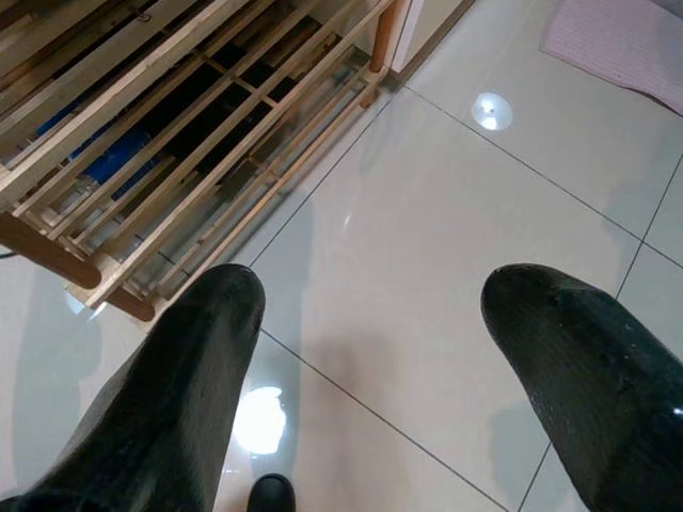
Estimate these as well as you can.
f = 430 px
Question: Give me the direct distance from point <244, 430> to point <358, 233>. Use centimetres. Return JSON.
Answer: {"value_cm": 38.1}

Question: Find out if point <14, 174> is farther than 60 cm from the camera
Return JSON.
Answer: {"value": false}

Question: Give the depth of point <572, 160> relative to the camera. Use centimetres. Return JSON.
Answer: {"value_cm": 86.5}

